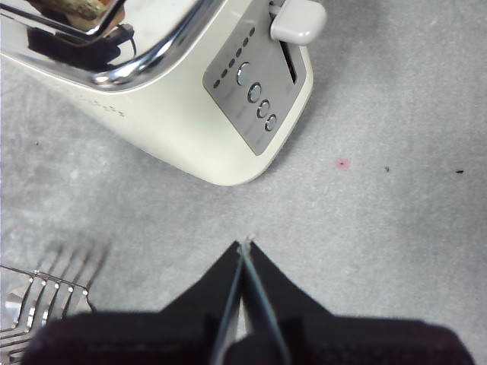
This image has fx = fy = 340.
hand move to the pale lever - 29mm to the right, 88mm up, 102mm forward
